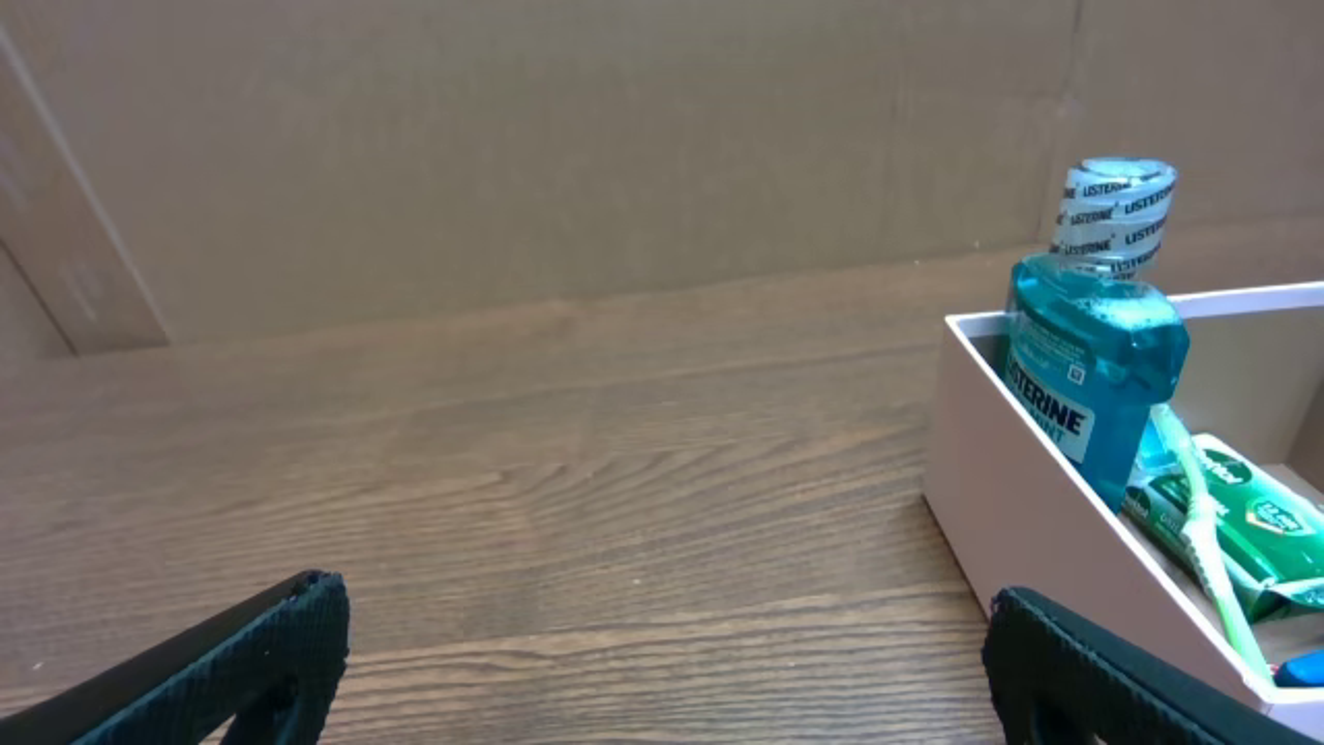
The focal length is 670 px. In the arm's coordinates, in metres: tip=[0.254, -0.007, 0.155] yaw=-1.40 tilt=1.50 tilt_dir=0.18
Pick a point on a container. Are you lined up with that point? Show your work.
Container: pixel (1016, 497)
Going straight down, the gripper lands: below the image
Offset right in the image ≈ 0.120 m
Offset up in the image ≈ 0.120 m
Image right, in the arm's axes = (cos(yaw), sin(yaw)) = (cos(-1.40), sin(-1.40)) = (0.170, -0.985)
Image up, in the arm's axes = (-sin(yaw), cos(yaw)) = (0.985, 0.170)
Move = offset right × image right + offset up × image up = 0.120 × (0.170, -0.985) + 0.120 × (0.985, 0.170) = (0.139, -0.098) m
New position = tip + move = (0.254, -0.007) + (0.139, -0.098) = (0.393, -0.105) m
Distance to move = √(0.139² + (-0.098)²) = 0.170 m
Lined up (within 0.02 m)? 0.170 ≥ 0.02, so no
